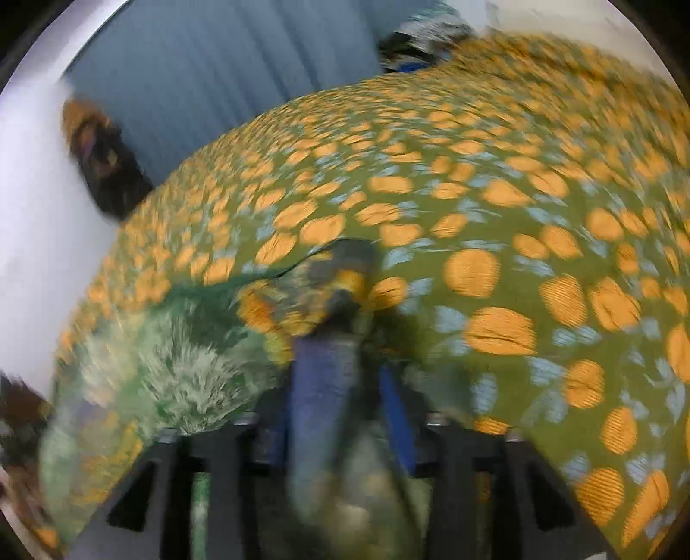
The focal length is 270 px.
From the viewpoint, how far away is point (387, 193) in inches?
10.44

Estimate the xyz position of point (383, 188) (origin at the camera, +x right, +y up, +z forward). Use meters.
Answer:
(0.046, 0.121, 0.275)

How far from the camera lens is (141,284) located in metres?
0.370

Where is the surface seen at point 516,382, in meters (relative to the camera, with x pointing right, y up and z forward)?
(0.088, -0.042, 0.108)

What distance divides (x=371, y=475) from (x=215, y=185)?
0.632 m

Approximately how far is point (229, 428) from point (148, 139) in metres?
2.757

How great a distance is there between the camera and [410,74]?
92.0 cm

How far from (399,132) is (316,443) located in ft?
1.511

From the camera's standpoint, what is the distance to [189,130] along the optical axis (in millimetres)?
1671

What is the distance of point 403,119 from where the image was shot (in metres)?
0.433

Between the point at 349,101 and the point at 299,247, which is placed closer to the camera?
the point at 299,247

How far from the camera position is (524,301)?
13.3 cm

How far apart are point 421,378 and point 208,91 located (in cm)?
242.3

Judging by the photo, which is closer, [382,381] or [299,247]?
[382,381]

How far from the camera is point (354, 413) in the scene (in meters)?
0.088

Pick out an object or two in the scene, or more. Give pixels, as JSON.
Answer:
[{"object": "cloth", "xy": [340, 275]}, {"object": "blue curtain", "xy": [207, 77]}]

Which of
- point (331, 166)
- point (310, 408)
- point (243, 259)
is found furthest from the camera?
point (331, 166)

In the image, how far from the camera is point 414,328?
0.517ft
